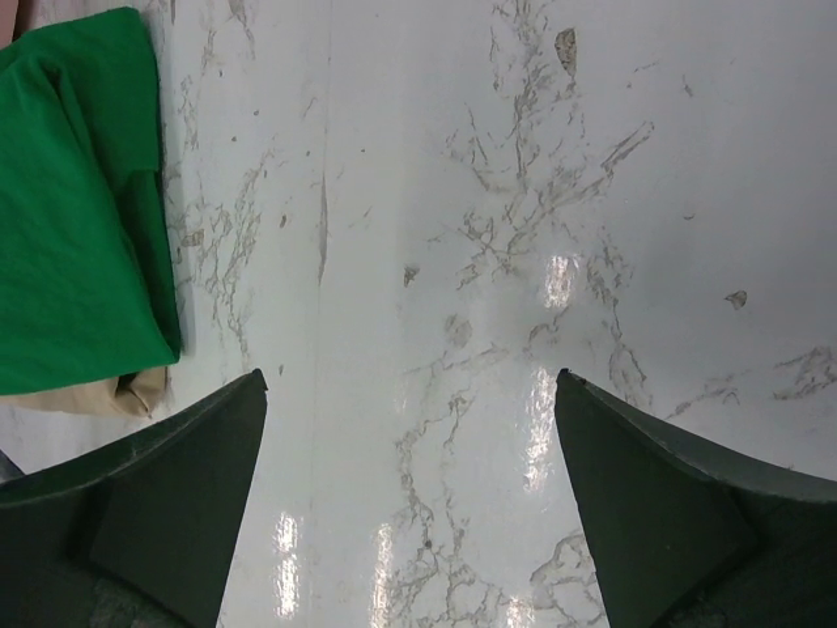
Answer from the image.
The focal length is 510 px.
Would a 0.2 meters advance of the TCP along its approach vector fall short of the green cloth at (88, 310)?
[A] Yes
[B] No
[B] No
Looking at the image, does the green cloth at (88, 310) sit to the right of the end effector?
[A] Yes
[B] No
[B] No
